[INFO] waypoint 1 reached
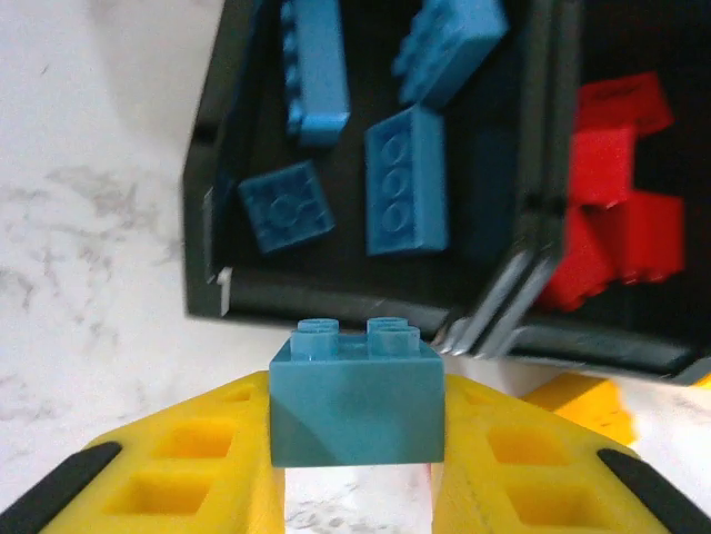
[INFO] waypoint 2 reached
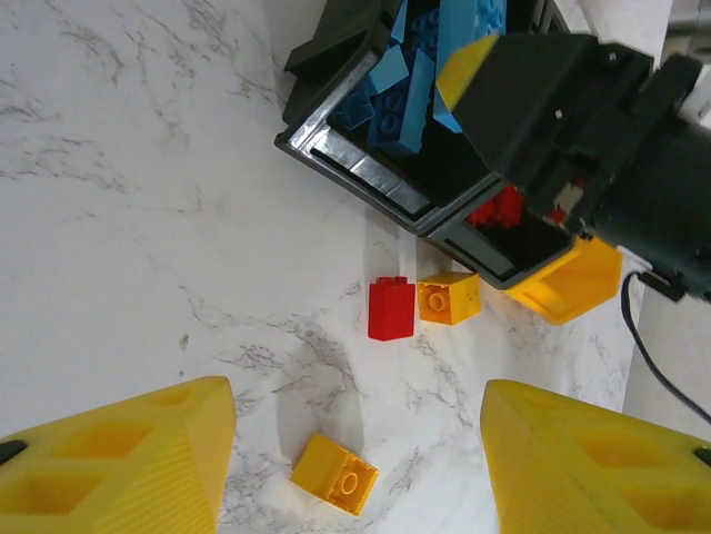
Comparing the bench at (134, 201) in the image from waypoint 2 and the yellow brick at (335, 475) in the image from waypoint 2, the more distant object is the yellow brick.
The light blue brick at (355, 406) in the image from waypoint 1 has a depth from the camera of 8cm.
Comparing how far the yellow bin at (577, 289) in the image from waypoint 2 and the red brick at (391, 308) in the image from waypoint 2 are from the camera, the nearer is the red brick.
